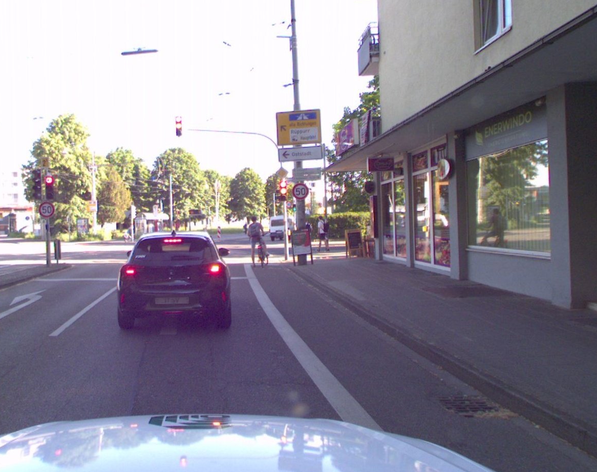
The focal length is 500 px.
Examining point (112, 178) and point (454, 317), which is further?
point (112, 178)

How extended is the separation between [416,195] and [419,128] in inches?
146

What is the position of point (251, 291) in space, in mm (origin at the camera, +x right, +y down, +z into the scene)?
(-1139, 1231, 11208)

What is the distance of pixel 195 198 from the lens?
75.6 metres

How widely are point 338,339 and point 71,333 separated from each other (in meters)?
3.68

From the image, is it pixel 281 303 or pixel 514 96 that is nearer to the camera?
pixel 514 96

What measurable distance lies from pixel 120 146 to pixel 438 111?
70.5 meters

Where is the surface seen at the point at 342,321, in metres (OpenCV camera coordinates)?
(0.59, 1.30, 8.15)

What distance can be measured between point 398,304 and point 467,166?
427cm

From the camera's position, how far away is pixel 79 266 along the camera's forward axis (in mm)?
17687

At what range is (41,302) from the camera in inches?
365

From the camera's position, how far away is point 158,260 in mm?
6958

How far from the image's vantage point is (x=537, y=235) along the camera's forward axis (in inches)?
404

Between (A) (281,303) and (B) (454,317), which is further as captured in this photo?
(A) (281,303)

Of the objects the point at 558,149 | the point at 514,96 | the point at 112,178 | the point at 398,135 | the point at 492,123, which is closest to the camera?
the point at 558,149

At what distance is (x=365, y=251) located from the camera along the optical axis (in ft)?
66.1

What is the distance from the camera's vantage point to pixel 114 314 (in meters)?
8.07

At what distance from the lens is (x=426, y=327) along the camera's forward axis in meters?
7.10

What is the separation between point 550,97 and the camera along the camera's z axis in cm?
839

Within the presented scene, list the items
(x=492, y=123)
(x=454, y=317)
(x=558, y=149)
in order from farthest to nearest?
(x=492, y=123), (x=558, y=149), (x=454, y=317)

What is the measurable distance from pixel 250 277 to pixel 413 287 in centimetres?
507

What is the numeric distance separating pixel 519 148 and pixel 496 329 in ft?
16.6

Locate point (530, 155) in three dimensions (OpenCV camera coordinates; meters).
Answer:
(4.06, -1.48, 10.37)
